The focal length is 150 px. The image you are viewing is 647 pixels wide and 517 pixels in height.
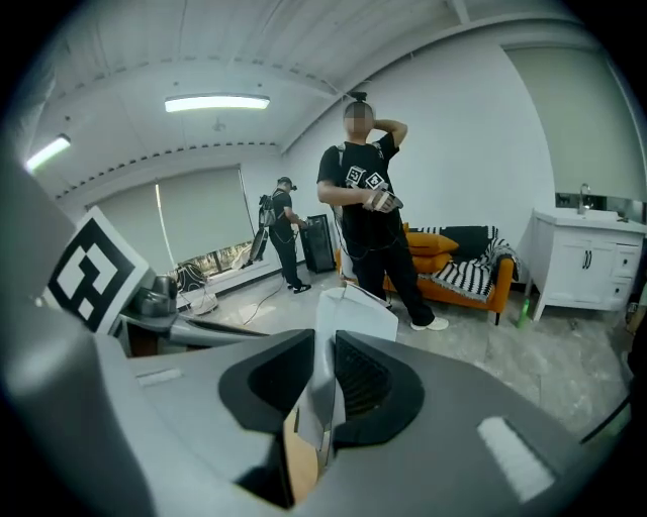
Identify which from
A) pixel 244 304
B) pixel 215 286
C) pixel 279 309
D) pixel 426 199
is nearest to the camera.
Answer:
pixel 426 199

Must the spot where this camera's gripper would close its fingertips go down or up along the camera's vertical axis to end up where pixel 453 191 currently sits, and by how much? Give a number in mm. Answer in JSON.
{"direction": "up", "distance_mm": 695}

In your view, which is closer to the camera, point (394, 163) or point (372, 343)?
point (372, 343)

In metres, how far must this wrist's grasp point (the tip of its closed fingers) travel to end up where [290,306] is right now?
1.844

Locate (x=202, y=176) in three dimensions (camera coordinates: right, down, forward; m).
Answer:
(-2.425, -1.558, 2.280)

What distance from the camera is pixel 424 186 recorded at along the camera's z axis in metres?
1.395

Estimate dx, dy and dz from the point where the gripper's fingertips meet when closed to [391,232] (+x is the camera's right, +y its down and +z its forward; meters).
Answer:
(0.379, -0.187, 0.730)

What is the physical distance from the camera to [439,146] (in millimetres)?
1120

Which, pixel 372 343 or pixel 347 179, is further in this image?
pixel 347 179

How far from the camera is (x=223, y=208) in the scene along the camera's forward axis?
2641mm

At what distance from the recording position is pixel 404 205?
1636 millimetres

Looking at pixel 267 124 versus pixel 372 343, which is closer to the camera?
pixel 372 343

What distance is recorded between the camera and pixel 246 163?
2703 millimetres

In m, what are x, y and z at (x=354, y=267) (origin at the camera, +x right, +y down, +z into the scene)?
(0.179, 0.073, 0.992)

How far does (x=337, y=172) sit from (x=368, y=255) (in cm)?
51.3

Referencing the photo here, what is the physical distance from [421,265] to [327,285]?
1399mm

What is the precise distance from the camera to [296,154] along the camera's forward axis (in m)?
2.803

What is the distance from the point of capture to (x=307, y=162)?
103.73 inches

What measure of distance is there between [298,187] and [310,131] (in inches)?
45.07

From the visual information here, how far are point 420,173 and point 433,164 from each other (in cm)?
17.1

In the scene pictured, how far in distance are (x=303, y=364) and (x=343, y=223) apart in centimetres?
87.1

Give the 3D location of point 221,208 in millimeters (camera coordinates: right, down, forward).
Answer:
(-2095, -947, 2613)

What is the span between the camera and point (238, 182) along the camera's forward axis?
273.8cm

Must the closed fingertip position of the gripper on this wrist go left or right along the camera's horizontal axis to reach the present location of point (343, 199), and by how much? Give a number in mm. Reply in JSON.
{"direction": "right", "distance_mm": 87}

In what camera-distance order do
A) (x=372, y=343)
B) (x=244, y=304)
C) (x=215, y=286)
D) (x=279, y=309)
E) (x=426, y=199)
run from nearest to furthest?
(x=372, y=343), (x=426, y=199), (x=279, y=309), (x=244, y=304), (x=215, y=286)

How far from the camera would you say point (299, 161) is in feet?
9.166

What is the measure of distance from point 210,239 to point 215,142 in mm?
1871
